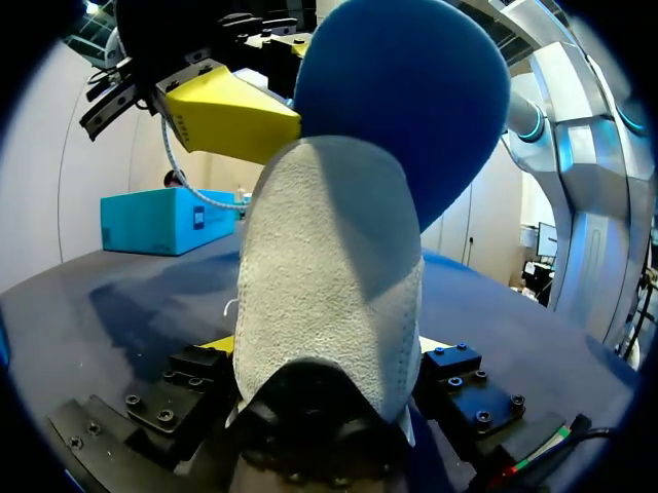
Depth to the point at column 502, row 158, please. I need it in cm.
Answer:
181.8 cm
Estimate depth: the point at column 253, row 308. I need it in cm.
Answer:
5.7 cm
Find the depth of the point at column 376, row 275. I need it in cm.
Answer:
6.1 cm
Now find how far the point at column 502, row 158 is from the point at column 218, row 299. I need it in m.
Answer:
3.001 m
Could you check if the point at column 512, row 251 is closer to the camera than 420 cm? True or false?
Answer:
True
